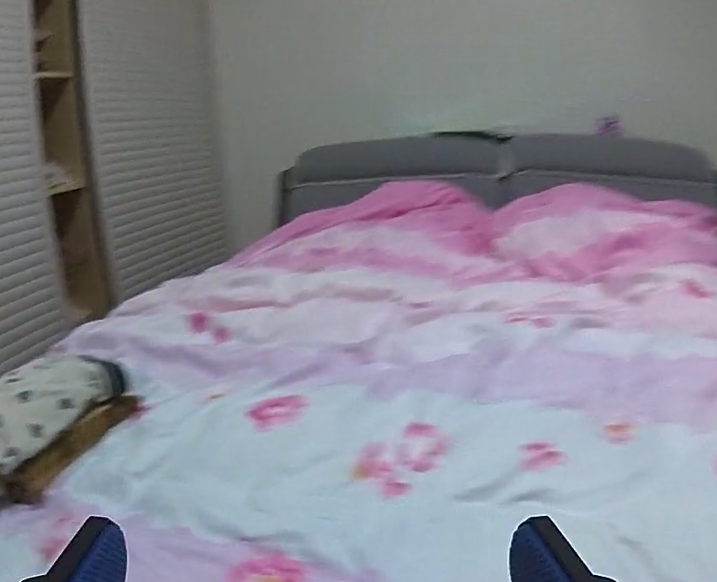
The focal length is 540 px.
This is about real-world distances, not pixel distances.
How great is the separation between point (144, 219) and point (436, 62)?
145.5 cm

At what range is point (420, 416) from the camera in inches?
23.93

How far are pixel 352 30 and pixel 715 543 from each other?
2.474m

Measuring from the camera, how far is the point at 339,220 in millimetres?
1579

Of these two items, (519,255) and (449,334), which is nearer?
(449,334)

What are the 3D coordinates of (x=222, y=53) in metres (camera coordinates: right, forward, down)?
(-0.667, 2.525, -1.252)

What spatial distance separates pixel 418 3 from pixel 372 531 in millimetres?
2373

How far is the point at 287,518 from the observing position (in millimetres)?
487

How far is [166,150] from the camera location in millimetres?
2228

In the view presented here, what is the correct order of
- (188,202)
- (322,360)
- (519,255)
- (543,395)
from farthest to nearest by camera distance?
(188,202) → (519,255) → (322,360) → (543,395)

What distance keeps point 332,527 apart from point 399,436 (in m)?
0.144

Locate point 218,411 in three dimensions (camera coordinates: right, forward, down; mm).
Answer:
(-172, 631, 147)

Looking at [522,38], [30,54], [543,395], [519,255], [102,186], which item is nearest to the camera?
[543,395]

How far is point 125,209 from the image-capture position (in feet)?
6.495

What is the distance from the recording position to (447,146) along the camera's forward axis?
2.121m

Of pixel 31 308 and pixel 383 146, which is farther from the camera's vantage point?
pixel 383 146

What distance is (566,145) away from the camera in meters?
2.016

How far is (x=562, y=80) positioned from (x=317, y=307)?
72.28 inches

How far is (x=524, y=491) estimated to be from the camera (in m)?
0.478

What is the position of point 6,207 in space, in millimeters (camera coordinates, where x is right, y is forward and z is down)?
(-1090, 1413, -303)

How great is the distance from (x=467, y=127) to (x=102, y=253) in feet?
5.319

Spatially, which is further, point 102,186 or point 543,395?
point 102,186

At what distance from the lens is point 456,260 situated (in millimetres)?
1214
